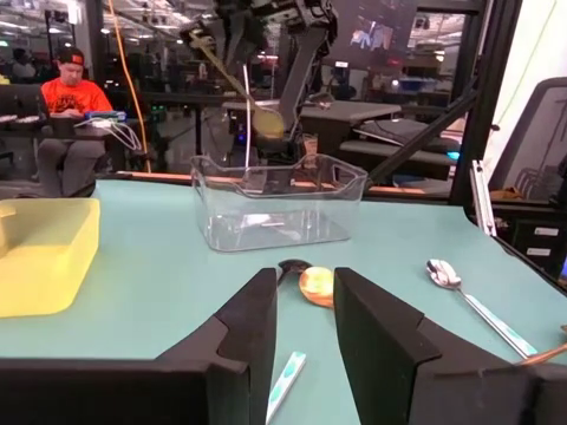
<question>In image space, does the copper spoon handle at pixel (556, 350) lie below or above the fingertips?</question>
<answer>below</answer>
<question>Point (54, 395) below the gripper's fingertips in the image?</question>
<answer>yes</answer>
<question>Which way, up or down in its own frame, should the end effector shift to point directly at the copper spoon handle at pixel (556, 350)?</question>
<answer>down</answer>
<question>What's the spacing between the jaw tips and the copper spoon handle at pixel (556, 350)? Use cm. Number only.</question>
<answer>37.2</answer>
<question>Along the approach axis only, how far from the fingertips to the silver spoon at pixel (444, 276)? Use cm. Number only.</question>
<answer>33.1</answer>
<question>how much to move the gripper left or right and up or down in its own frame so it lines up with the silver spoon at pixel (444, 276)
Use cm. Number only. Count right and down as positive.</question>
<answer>(21.2, 18.0)</answer>
